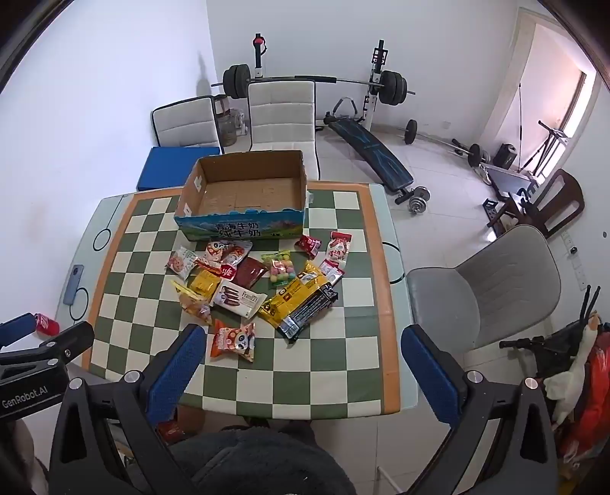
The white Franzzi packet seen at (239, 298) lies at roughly 48.8 cm from the camera.
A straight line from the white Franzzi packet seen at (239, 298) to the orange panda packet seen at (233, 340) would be 9.5 cm long.
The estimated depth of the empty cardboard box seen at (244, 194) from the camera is 67.1 cm.
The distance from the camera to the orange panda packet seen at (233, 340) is 43.6 cm.
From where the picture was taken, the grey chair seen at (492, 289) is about 70.7 cm away.
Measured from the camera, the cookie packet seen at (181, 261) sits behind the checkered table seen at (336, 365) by 9.5 cm.
